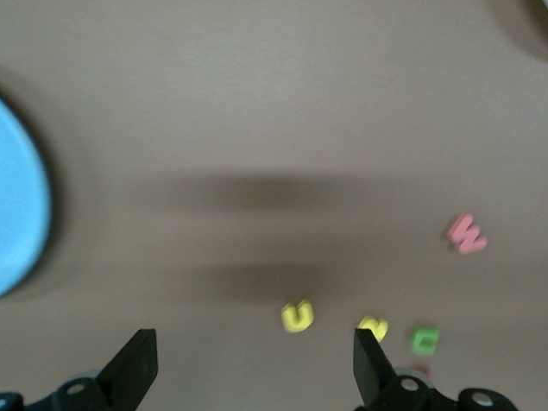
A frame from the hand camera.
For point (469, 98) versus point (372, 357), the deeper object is point (469, 98).
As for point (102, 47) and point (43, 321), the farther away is point (43, 321).
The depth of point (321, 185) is 28.1 cm.
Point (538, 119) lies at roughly 27.8 cm from the camera.
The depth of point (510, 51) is 26.4 cm.
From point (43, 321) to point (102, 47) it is 23.6 cm.
